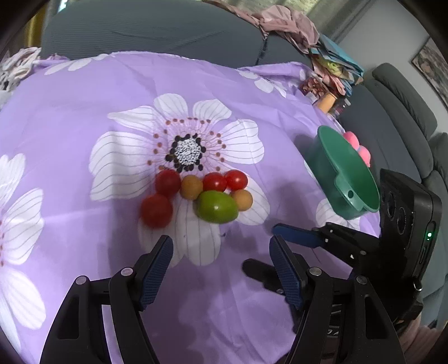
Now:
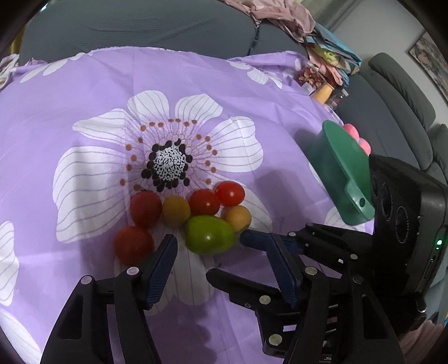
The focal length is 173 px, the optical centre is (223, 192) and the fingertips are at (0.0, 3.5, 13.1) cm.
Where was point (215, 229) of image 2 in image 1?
[222, 202]
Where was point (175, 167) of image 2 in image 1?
[192, 155]
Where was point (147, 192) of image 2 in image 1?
[170, 170]
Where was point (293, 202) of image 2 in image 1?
[288, 192]
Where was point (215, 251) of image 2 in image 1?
[220, 221]
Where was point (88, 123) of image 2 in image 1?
[122, 114]
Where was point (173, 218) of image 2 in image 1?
[189, 192]
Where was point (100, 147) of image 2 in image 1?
[133, 134]
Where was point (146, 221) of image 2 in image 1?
[167, 192]
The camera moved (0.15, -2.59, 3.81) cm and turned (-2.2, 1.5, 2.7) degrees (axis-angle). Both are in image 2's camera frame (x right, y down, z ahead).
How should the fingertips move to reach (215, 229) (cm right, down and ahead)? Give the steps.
In image 1: (222, 202)
Lens distortion: small
Without the rotation = (222, 202) rotated by (2.2, -1.5, -2.7) degrees = (218, 195)
Disparity in y = 195 − 229 = -34 px
Pixels from centre = 195 − 192 = 3 px
Depth = (focal length × move down − pixels from centre × move ahead) / disparity = (173 × (-2.59) − 3 × 3.81) / (-34) = (-448.07 − 11.43) / (-34) = -459.5 / (-34) = 13.5 cm
Right of the camera = (x − centre x) × depth / focal length = (215 − 223) × 13.5 / 173 = -0.6 cm
Down from the camera = (y − centre y) × depth / focal length = (229 − 192) × 13.5 / 173 = 2.9 cm
Offset = (right, down, depth) − fingertips = (-0.6, 2.9, 13.5) − (0.0, 3.5, 13.1) = (-0.6, -0.6, 0.4) cm
Between the fingers? maybe
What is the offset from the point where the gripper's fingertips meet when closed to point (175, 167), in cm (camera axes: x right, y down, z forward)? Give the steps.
In image 1: (192, 155)
Lens distortion: small
Without the rotation = (192, 155) rotated by (2.2, -1.5, -2.7) degrees = (185, 149)
Disparity in y = 149 − 167 = -18 px
Pixels from centre = 149 − 192 = -43 px
Depth = (focal length × move down − pixels from centre × move ahead) / disparity = (173 × (-2.59) − (-43) × 3.81) / (-18) = (-448.07 − (-163.83)) / (-18) = -284.24 / (-18) = 15.8 cm
Right of the camera = (x − centre x) × depth / focal length = (175 − 223) × 15.8 / 173 = -4.4 cm
Down from the camera = (y − centre y) × depth / focal length = (167 − 192) × 15.8 / 173 = -2.3 cm
Offset = (right, down, depth) − fingertips = (-4.4, -2.3, 15.8) − (0.0, 3.5, 13.1) = (-4.4, -5.8, 2.7) cm
Between the fingers? no
